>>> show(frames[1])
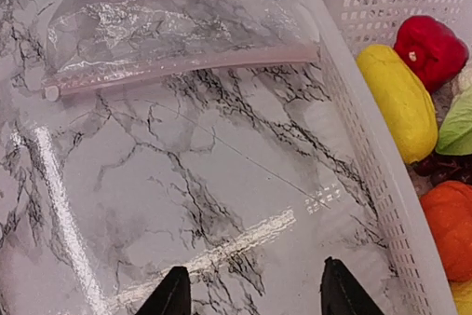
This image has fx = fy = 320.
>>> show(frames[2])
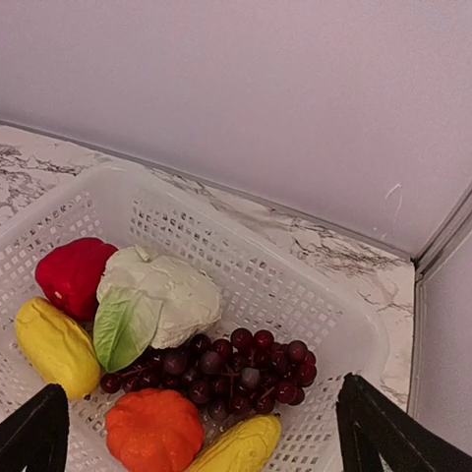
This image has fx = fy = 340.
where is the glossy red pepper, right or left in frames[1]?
right

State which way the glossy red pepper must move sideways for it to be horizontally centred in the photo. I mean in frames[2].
right

